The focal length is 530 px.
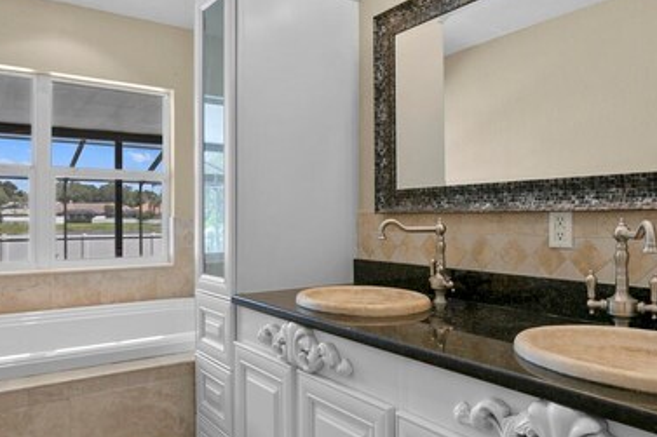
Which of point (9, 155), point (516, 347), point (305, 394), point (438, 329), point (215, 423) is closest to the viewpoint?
point (516, 347)

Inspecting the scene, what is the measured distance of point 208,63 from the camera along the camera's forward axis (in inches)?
91.5

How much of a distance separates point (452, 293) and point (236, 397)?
0.90 m

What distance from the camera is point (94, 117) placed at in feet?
12.4

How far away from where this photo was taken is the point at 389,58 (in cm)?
224

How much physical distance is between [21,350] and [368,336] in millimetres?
2739

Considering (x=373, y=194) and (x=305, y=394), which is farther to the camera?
(x=373, y=194)

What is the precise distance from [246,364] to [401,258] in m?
0.75

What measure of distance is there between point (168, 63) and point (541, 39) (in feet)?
9.58

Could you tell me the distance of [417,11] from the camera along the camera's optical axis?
82.6 inches

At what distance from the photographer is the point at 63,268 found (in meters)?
3.53

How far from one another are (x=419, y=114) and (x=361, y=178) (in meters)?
0.44

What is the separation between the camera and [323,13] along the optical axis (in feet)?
7.55

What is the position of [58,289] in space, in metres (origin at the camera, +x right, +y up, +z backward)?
(-1.73, -0.46, -3.48)

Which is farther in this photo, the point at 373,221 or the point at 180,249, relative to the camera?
the point at 180,249

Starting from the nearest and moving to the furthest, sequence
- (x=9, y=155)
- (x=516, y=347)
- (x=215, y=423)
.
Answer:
1. (x=516, y=347)
2. (x=215, y=423)
3. (x=9, y=155)

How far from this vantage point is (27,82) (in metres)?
3.49

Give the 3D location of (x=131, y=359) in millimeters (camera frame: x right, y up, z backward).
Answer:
(-857, -618, -2363)

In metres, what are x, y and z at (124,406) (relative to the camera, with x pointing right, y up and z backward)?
(-0.85, -0.79, -2.27)

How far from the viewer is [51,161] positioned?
3.55 meters

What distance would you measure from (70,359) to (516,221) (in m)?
1.86

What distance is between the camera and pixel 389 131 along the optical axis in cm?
223

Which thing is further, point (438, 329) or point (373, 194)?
point (373, 194)
